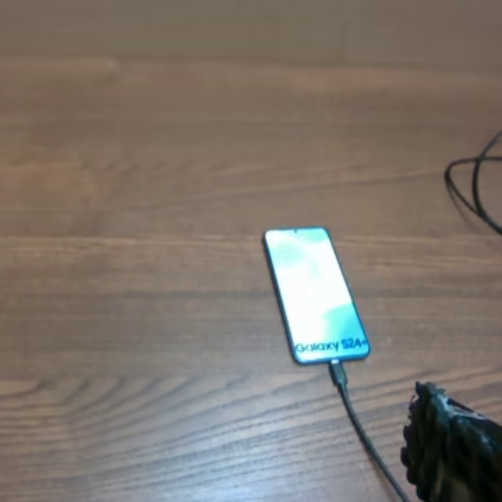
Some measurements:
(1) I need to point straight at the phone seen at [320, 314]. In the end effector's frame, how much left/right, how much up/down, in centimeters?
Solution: right by 12.0, then down by 18.2
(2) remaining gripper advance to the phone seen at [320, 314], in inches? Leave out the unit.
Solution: 12.1
